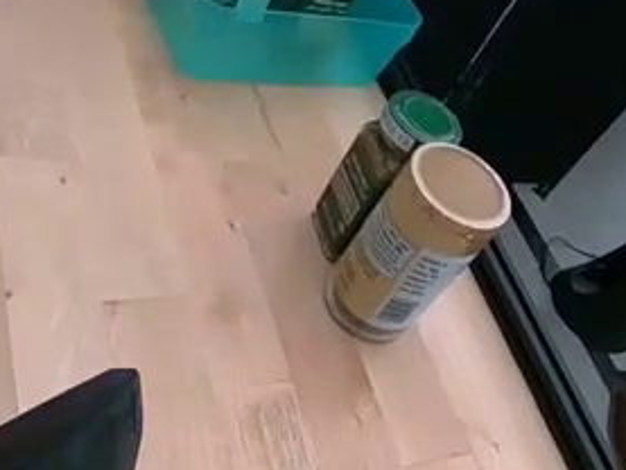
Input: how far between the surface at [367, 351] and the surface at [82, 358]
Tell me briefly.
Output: The distance is about 16.1 centimeters.
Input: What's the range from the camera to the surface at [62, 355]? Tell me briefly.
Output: It's about 35.1 centimeters away.
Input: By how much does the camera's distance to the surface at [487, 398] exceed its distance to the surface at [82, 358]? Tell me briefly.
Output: It's 8.4 centimeters deeper.
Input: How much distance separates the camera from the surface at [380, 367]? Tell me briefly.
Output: Roughly 42.3 centimeters from the viewpoint.
